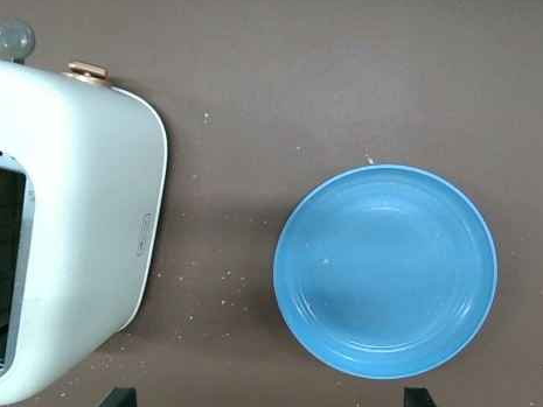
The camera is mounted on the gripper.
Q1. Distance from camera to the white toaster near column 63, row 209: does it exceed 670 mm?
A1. Nope

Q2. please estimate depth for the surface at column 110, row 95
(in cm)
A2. About 35.5 cm from the camera.

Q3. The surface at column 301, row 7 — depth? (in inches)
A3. Approximately 15.9 in.

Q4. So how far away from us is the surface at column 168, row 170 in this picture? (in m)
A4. It's 0.432 m away.

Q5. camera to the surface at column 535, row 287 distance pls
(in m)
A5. The depth is 0.408 m.

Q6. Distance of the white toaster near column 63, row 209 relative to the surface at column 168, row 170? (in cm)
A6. roughly 15.8 cm

